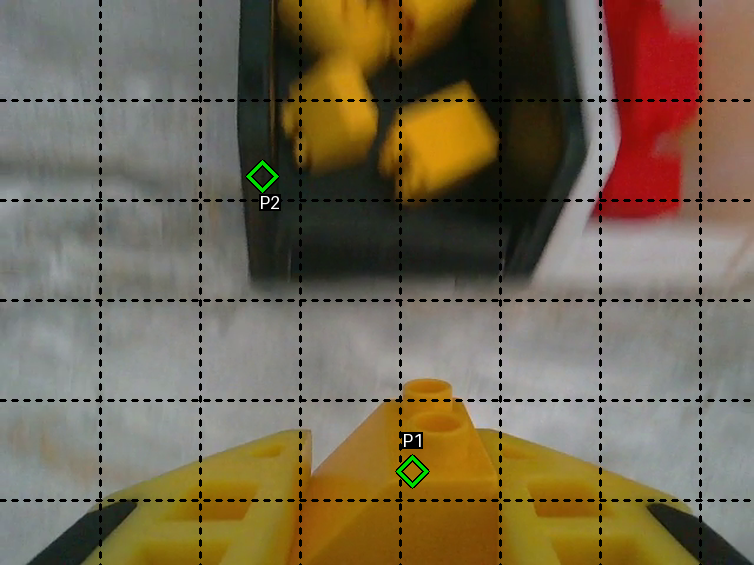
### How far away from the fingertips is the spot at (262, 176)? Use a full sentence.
The distance from the fingertips to the spot at (262, 176) is 95 mm.

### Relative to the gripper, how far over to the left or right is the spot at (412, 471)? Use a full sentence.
Lining my fingers up with the spot at (412, 471) takes a sideways move of 3 mm to the right.

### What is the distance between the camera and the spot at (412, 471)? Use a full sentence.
The estimated depth of the spot at (412, 471) from the camera is 67 mm.

